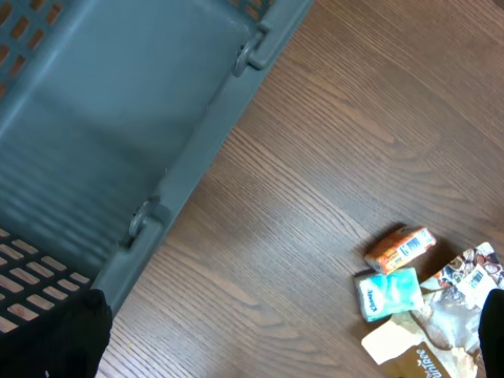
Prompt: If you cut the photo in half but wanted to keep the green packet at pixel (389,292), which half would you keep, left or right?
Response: Right.

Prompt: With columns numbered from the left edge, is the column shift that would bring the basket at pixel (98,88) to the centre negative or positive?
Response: Positive.

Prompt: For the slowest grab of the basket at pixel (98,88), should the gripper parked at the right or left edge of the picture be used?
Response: Right.

